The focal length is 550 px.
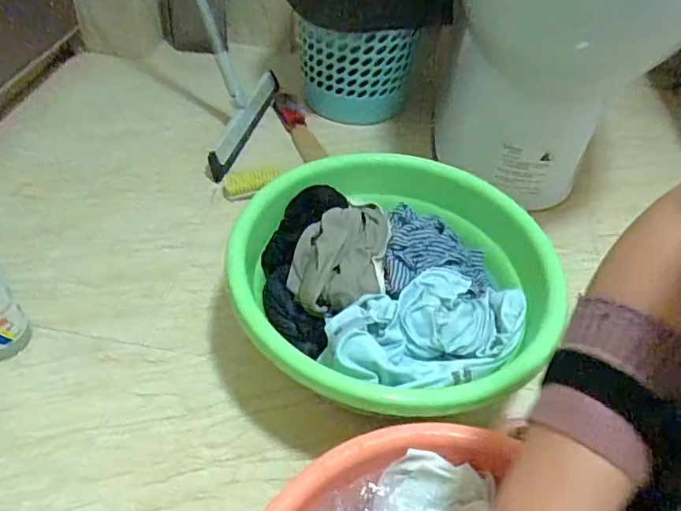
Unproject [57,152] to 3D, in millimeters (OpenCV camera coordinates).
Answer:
(-456, -165, 877)

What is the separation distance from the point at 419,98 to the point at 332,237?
459mm

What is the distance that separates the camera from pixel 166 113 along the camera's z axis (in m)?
0.98

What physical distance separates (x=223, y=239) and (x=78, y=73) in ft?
1.76

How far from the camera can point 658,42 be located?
0.64 meters

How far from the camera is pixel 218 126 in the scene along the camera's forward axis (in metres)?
0.96

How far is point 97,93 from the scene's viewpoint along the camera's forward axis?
998mm

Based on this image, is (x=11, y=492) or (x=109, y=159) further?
(x=109, y=159)

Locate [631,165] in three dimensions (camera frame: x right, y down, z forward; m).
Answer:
(0.488, -0.151, 0.914)

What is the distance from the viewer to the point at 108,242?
75.8 cm

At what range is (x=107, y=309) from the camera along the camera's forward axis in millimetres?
680

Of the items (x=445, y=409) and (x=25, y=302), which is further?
(x=25, y=302)

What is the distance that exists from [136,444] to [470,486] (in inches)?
13.22

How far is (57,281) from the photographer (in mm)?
699

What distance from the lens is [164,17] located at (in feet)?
3.52

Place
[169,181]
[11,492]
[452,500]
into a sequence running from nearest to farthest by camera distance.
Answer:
[452,500], [11,492], [169,181]

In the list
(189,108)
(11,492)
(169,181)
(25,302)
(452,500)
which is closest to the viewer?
(452,500)

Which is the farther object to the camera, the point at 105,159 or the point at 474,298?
the point at 105,159

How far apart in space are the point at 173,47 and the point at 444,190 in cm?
70.7

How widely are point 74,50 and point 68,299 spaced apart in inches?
23.92

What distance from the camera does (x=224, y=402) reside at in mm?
602

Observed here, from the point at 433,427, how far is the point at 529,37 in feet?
1.61

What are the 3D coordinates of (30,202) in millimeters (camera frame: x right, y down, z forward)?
(-451, -77, 792)
